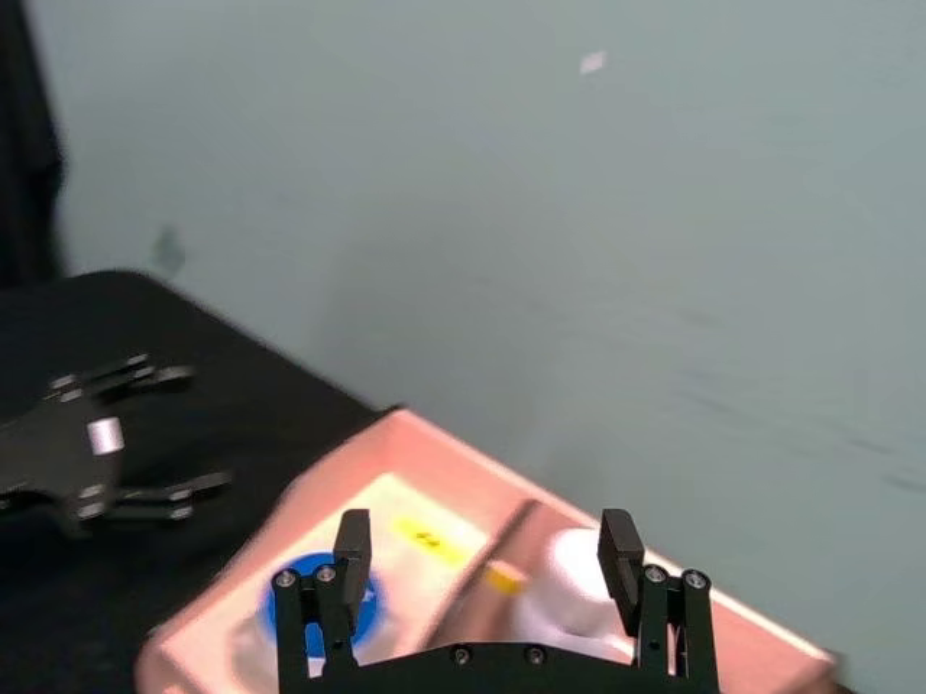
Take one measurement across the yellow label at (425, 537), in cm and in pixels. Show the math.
Real span ≈ 5.1 cm
Edge pixels: (397, 518), (463, 562)
Apparent span = sqrt((463 - 397)^2 + (562 - 518)^2) = 79 px
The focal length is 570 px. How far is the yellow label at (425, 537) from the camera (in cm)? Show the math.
Distance = focal length * real span / apparent span = 570 * 5.1 / 79 = 36.8 cm
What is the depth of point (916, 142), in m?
0.31
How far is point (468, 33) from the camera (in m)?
0.42
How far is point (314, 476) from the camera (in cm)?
32.4
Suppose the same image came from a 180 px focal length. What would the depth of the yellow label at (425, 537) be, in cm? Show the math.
Distance = focal length * real span / apparent span = 180 * 5.1 / 79 = 11.6 cm
